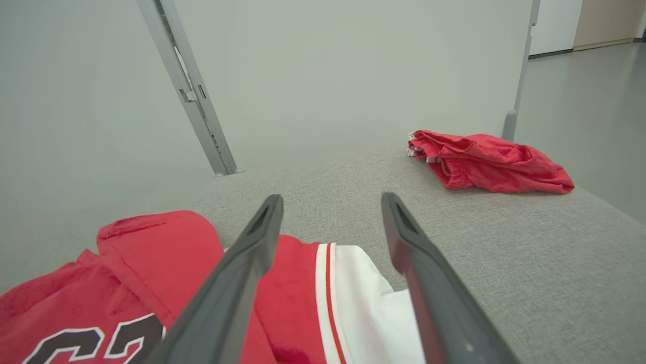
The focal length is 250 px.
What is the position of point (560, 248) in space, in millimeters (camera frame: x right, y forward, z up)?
(217, 217, -62)

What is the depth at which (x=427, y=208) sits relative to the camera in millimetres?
286

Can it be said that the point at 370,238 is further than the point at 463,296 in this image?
Yes

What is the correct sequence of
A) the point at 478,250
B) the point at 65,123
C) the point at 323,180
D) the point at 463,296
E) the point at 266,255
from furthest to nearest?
the point at 65,123 → the point at 323,180 → the point at 478,250 → the point at 266,255 → the point at 463,296

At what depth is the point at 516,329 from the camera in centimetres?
16.9

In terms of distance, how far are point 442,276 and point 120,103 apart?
86.8 centimetres

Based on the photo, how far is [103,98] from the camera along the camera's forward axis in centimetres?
65.3

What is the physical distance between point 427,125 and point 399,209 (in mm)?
810

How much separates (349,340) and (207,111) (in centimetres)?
70.4

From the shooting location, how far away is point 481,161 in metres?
0.28

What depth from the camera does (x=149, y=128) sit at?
706 millimetres

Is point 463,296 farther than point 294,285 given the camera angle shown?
No

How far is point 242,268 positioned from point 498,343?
6.6 centimetres

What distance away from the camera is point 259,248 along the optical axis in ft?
0.26

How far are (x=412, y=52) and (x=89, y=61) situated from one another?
85.9 cm

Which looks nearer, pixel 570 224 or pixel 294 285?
pixel 294 285

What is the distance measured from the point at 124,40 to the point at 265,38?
1.149 ft

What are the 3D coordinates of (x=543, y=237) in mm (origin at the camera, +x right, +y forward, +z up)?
(211, 231, -55)

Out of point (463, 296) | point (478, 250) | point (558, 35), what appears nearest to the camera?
point (463, 296)

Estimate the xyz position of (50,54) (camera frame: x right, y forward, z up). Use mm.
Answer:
(-687, 586, 318)

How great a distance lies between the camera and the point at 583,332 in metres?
0.16

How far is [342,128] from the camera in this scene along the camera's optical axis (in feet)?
2.57

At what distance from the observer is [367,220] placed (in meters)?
0.28
